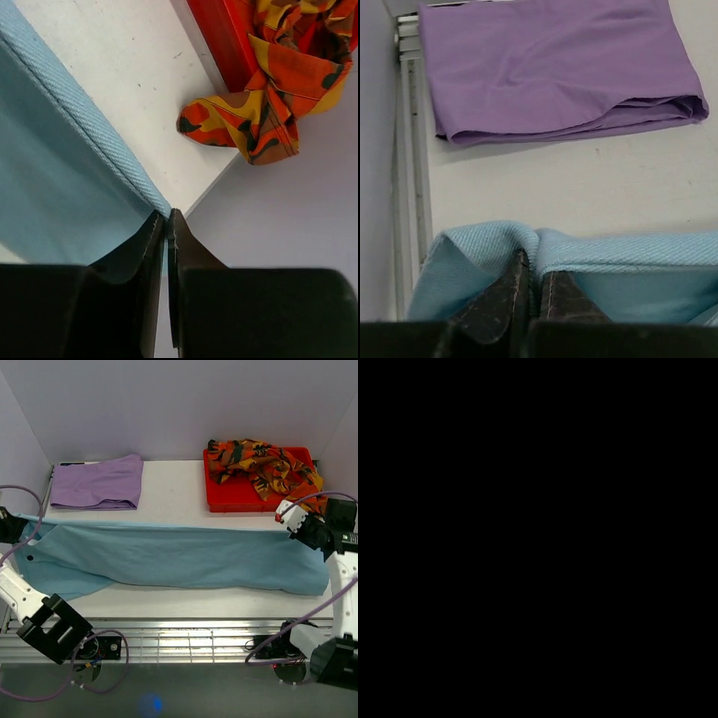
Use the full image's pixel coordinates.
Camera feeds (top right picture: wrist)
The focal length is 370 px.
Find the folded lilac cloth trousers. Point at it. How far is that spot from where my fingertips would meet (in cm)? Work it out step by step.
Where the fingertips would meet: at (542, 262), depth: about 14.9 cm
Folded lilac cloth trousers: at (554, 68), depth: about 49.6 cm
Ahead = object depth - fingertip depth = 49.6 - 14.9 = 34.7 cm
Right of the fingertips: about 0.4 cm
Down from the fingertips: about -22.2 cm
Straight-line distance = sqrt(ahead^2 + right^2 + down^2) = sqrt(34.7^2 + 0.4^2 + (-22.2)^2) = 41.2 cm
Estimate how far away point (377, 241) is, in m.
0.408
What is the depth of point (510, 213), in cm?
44.3
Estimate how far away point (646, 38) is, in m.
0.520
